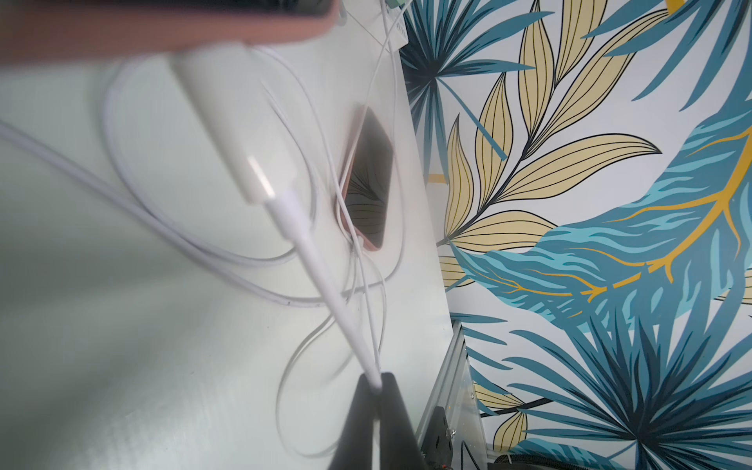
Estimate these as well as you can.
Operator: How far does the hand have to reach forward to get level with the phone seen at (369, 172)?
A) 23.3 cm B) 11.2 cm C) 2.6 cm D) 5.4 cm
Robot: A
